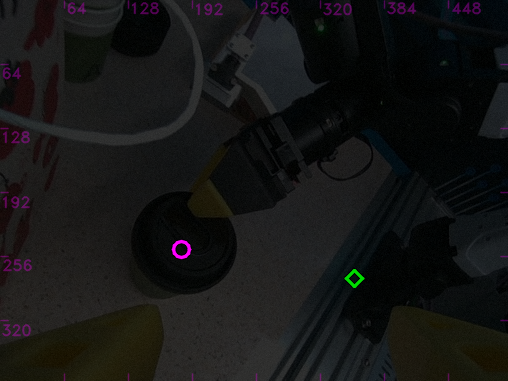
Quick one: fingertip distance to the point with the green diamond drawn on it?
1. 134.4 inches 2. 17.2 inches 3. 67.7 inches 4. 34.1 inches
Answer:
2. 17.2 inches
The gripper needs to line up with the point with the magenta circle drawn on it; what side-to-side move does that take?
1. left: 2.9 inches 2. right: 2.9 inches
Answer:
1. left: 2.9 inches
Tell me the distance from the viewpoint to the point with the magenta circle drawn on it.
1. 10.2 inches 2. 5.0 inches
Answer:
1. 10.2 inches
